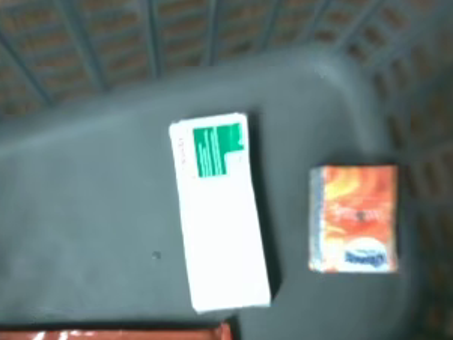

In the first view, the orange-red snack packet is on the right.
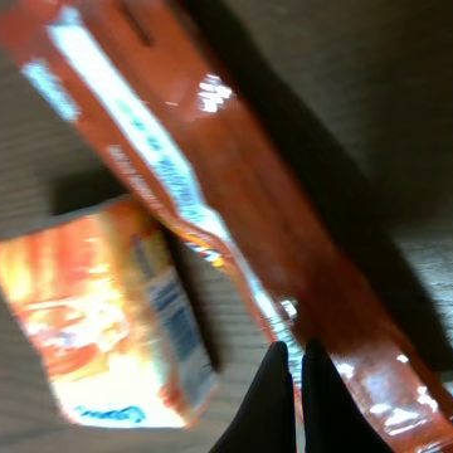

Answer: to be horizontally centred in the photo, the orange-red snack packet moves right.
